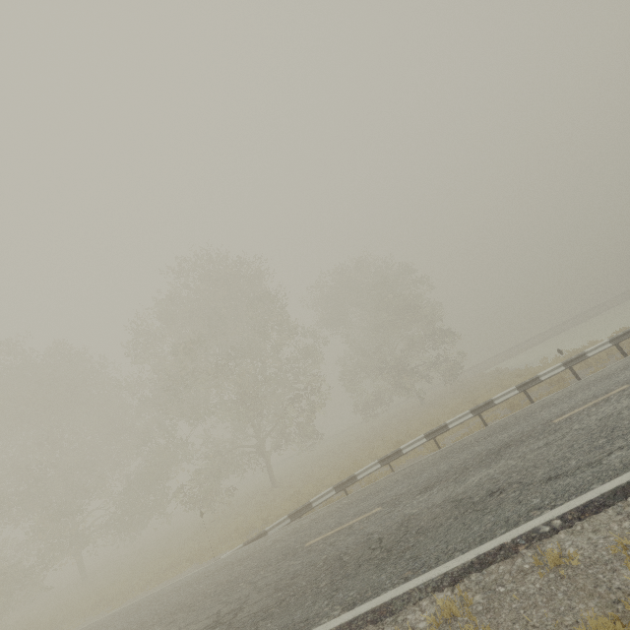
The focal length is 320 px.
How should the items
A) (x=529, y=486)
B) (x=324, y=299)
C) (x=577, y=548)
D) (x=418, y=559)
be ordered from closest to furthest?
(x=577, y=548), (x=418, y=559), (x=529, y=486), (x=324, y=299)

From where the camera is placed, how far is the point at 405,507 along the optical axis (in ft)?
25.2

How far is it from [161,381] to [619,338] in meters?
24.6

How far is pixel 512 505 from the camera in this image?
5.61 m

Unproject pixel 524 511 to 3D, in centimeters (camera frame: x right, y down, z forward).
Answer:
(352, 331, 530)

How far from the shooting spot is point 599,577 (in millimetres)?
3660

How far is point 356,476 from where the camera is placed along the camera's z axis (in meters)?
12.1

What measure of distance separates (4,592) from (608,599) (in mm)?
26475

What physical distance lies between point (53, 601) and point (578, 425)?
3081cm

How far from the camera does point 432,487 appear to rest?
804 cm

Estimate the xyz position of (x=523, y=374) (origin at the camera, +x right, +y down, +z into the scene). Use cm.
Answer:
(1244, 356, 1883)

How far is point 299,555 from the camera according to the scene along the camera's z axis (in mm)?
7895

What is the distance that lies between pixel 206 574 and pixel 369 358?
2427 centimetres

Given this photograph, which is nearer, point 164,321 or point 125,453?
point 164,321

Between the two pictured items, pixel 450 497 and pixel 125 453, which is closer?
pixel 450 497

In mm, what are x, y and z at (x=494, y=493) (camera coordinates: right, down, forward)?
(3580, 3560, 6277)

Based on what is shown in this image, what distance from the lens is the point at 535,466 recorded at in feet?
21.5

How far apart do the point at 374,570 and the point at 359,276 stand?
93.3 feet

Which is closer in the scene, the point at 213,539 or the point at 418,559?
the point at 418,559

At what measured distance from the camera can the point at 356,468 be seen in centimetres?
1424

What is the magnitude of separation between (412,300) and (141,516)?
2905 centimetres

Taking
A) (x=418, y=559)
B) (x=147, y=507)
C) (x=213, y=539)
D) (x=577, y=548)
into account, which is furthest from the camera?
(x=147, y=507)

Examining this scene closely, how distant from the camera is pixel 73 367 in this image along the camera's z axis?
23.6 meters
